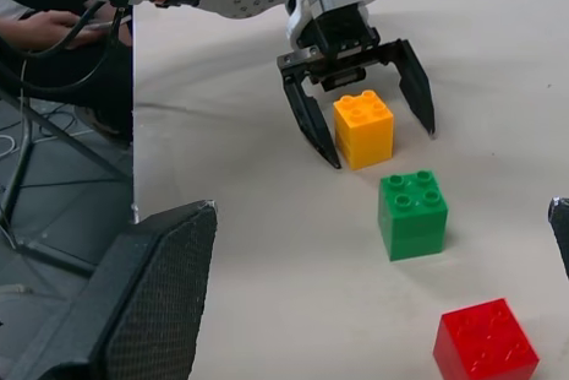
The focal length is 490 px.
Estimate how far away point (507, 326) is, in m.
0.197
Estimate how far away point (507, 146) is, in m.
0.335
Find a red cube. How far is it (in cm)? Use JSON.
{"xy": [486, 358], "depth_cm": 18.8}
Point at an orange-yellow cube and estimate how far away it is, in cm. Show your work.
Position in the image: (364, 119)
Endpoints: (364, 92), (364, 167)
Size in pixels = 167 - 92 = 75 px
Physical size: about 4.9 cm
Distance = focal length * physical size / size in pixels = 490 * 4.9 / 75 = 32.0 cm
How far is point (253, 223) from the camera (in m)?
0.294
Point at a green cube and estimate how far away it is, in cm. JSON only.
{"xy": [412, 207], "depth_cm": 24.8}
